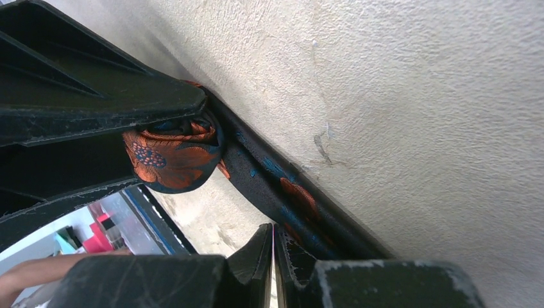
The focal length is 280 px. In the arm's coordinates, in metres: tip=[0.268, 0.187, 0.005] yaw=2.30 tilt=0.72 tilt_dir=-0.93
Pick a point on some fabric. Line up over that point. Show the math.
Fabric: pixel (178, 149)
Where the gripper would land: (277, 221)
Offset right in the image ≈ -0.028 m
Offset up in the image ≈ 0.052 m
Image right, in the arm's axes = (cos(yaw), sin(yaw)) = (cos(2.30), sin(2.30)) = (-0.666, 0.746)
Image up, in the arm's axes = (-sin(yaw), cos(yaw)) = (-0.746, -0.666)
Move = offset right × image right + offset up × image up = -0.028 × (-0.666, 0.746) + 0.052 × (-0.746, -0.666) = (-0.020, -0.056) m
New position = tip + move = (0.268, 0.187) + (-0.020, -0.056) = (0.248, 0.131) m
Distance to move = √((-0.020)² + (-0.056)²) = 0.059 m
Lined up before moving (within 0.02 m)? 0.059 ≥ 0.02, so no
